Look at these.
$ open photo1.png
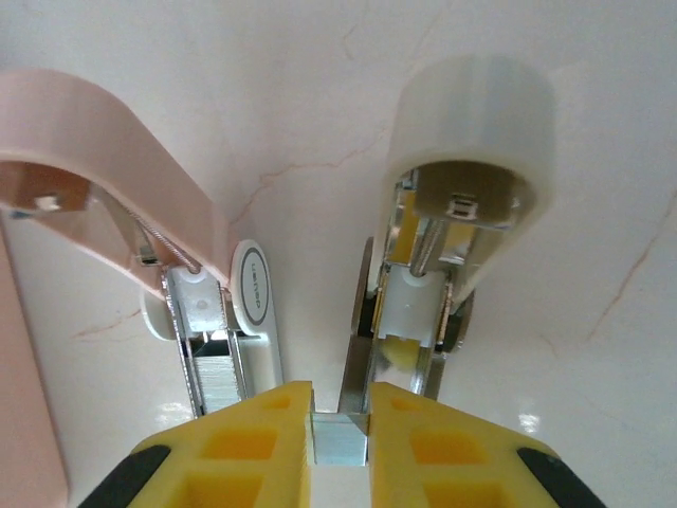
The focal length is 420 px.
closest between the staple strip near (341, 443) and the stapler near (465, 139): the stapler
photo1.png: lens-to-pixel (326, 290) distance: 12.4 centimetres
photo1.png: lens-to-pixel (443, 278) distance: 9.5 centimetres
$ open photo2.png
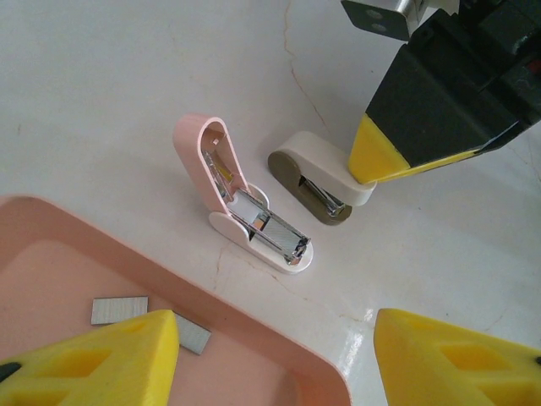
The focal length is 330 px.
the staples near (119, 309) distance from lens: 16.8 centimetres
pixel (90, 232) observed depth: 14.7 centimetres
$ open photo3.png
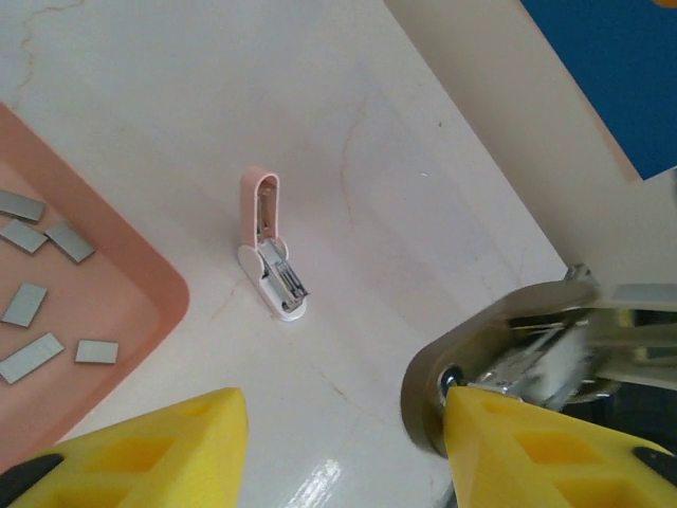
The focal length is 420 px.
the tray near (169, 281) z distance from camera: 24.3 centimetres
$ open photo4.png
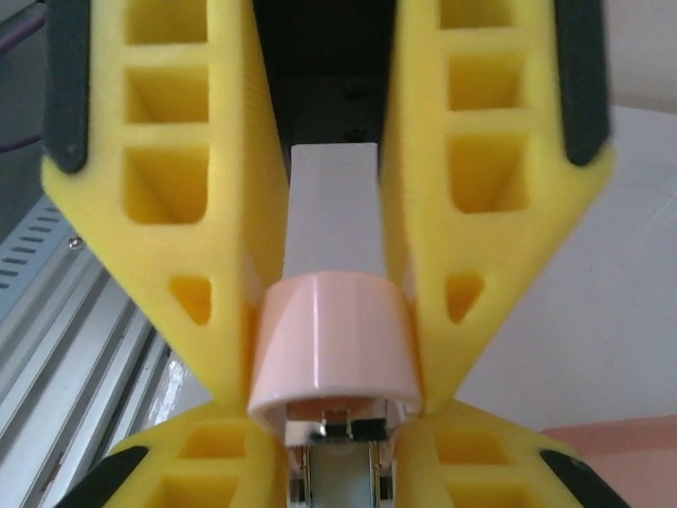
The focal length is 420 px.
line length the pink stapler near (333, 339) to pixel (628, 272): 39.8 centimetres
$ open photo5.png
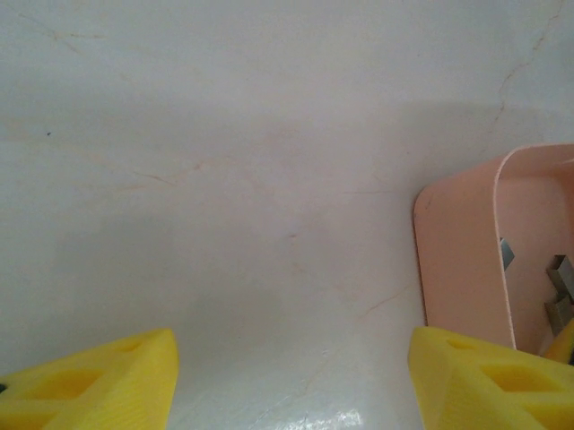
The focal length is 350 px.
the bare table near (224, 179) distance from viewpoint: 12.3 centimetres
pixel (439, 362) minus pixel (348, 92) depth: -7.2 centimetres
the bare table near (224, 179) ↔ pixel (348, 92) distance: 6.6 centimetres
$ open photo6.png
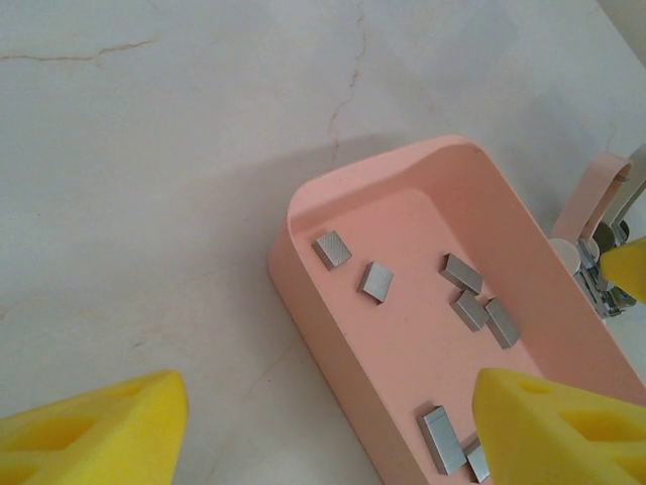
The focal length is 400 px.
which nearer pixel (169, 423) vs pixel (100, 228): pixel (169, 423)
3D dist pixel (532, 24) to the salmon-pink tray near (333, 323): 44.7 centimetres
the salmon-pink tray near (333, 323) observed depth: 13.5 centimetres
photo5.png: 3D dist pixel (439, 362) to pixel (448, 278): 7.0 centimetres
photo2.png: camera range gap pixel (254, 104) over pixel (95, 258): 7.6 centimetres
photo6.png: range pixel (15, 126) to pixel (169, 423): 14.0 centimetres
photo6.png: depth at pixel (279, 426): 15.3 centimetres
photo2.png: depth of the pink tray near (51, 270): 16.7 centimetres
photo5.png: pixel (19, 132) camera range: 10.0 centimetres
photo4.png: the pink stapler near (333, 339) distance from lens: 4.8 centimetres
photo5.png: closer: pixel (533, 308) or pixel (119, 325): pixel (119, 325)
